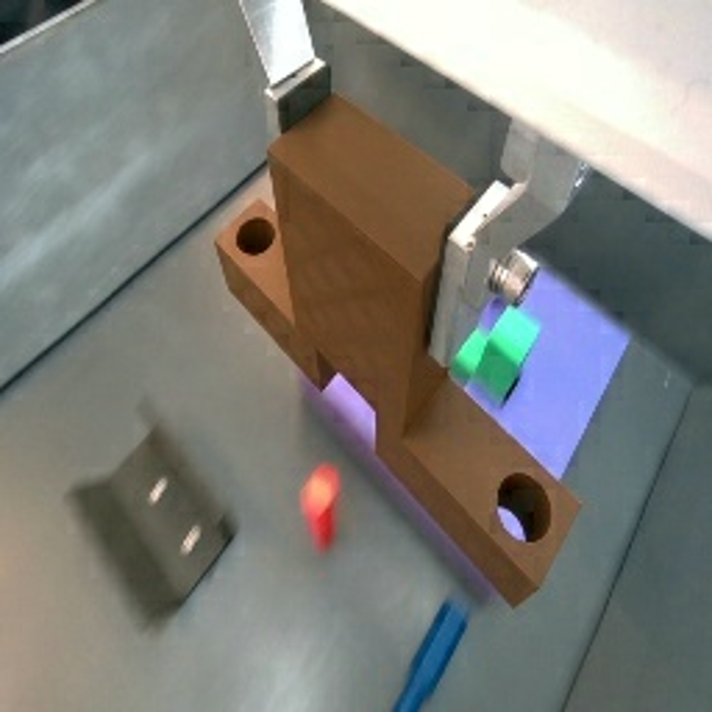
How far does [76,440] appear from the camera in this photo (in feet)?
1.416

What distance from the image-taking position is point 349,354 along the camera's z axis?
0.525ft

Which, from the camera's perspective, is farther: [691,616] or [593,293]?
[593,293]

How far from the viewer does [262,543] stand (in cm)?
39.3

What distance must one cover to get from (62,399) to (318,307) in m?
0.412

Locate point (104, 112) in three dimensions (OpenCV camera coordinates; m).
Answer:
(-0.268, -0.201, 0.473)

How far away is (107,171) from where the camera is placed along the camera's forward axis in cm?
48.6

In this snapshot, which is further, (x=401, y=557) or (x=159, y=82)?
(x=159, y=82)

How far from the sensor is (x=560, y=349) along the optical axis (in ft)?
1.365

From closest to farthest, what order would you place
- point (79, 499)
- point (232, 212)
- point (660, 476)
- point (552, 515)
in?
point (552, 515) → point (79, 499) → point (660, 476) → point (232, 212)

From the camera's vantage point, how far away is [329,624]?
36.6 cm

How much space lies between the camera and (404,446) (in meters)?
0.164

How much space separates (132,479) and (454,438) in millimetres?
352

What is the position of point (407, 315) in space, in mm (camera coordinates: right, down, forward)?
(16, -8, 118)

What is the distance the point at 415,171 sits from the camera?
122mm

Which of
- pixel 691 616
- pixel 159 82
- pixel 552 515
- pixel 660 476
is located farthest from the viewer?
pixel 159 82

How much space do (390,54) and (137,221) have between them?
0.347 m

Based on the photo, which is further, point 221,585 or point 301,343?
point 221,585

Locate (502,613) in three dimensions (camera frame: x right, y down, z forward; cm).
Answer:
(13.2, 16.6, 37.0)

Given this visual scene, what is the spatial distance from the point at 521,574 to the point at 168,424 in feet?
1.248

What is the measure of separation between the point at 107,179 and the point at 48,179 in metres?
0.056

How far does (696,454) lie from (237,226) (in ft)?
1.448

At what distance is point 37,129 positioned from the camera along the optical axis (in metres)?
0.444
